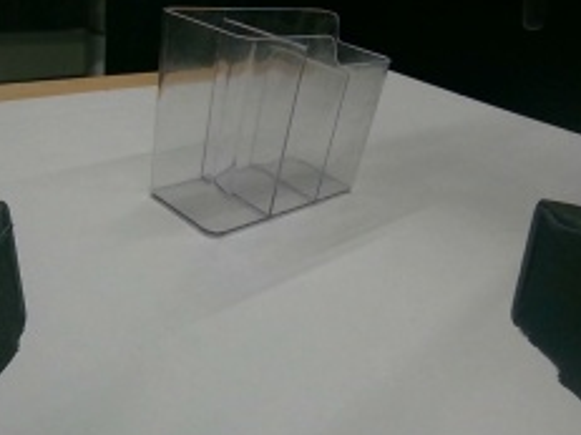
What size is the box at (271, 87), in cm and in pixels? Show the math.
True size ≈ 12.5 cm
Edges: (262, 218), (278, 8)
Size in the image = √((278 - 262)² + (218 - 8)²) = 211 px
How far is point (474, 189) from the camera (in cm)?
39.8
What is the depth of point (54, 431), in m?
0.173
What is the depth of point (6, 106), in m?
0.406
